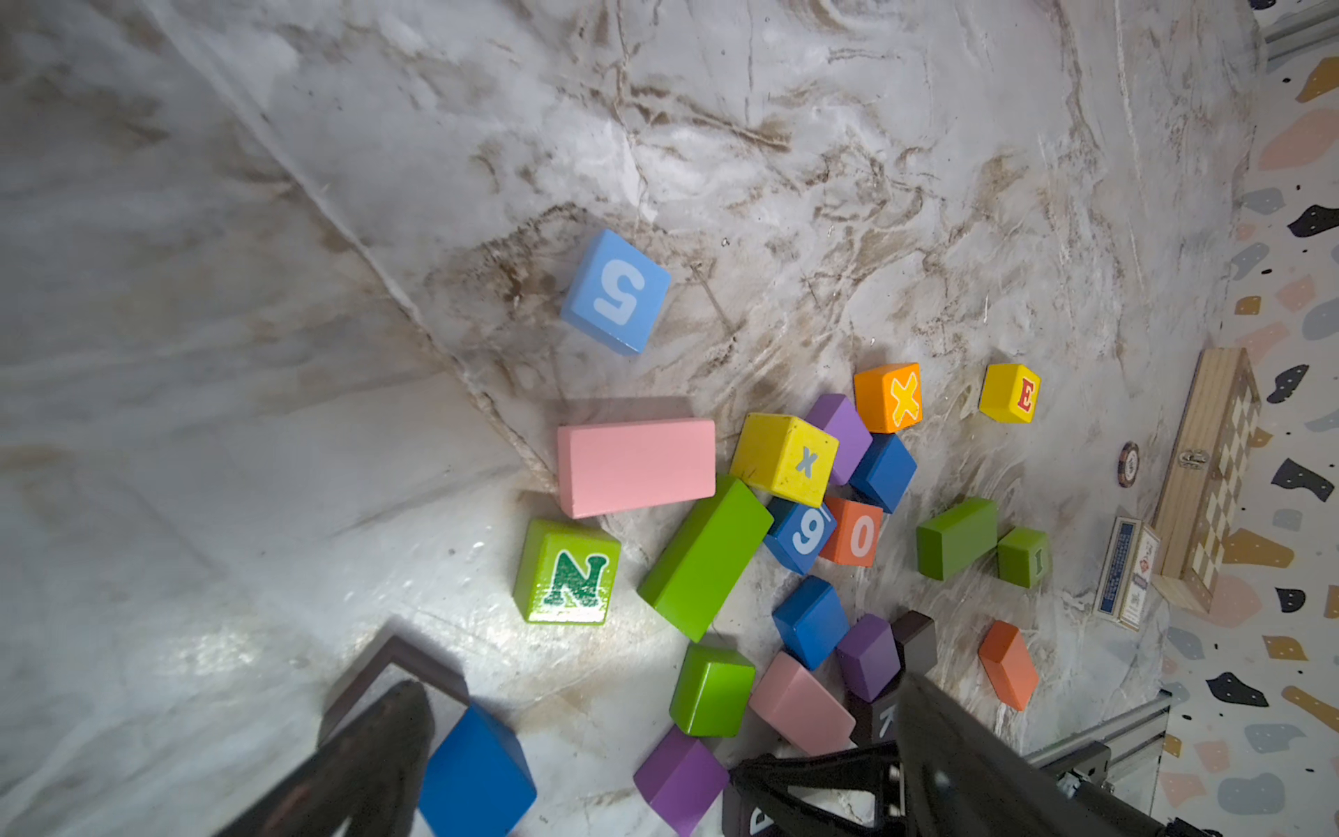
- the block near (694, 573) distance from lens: 7 inches
